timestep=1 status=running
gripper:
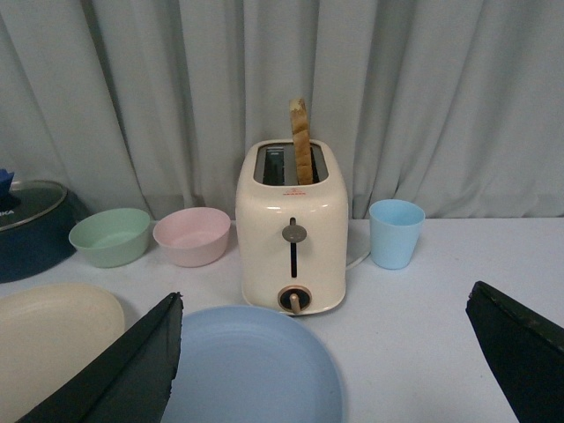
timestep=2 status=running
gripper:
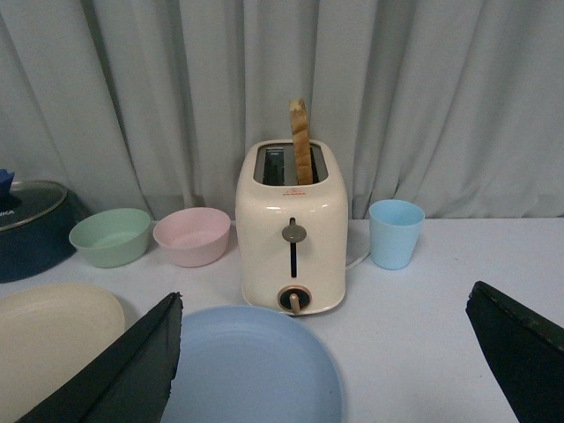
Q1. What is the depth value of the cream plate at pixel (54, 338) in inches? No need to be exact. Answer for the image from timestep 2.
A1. 16

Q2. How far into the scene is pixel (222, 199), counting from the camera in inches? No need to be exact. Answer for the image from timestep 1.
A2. 24

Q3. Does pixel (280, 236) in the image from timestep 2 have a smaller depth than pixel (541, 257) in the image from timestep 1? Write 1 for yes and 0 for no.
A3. 1

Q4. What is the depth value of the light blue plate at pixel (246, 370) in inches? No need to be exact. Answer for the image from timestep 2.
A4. 15

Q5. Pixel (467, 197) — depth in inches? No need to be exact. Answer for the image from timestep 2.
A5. 24

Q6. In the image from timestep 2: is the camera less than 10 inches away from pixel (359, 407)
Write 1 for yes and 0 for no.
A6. 0

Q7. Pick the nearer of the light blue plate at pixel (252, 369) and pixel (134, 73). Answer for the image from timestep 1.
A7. light blue plate at pixel (252, 369)

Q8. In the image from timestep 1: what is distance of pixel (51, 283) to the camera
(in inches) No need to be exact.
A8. 20

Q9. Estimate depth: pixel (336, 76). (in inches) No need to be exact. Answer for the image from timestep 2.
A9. 19

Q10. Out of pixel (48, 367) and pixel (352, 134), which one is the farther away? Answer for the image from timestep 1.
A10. pixel (352, 134)

